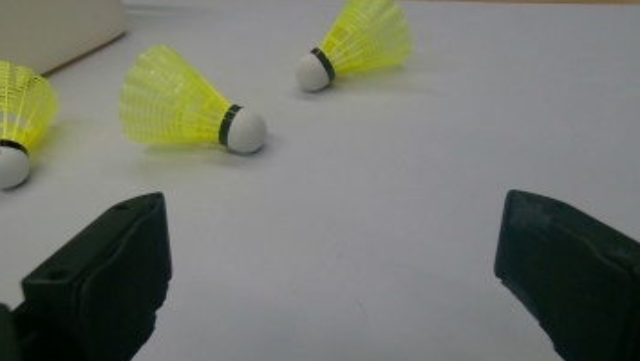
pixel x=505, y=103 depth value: 26.2 cm
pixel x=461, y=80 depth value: 29.1 cm
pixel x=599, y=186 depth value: 19.8 cm
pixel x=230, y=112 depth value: 22.9 cm
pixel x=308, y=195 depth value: 21.0 cm
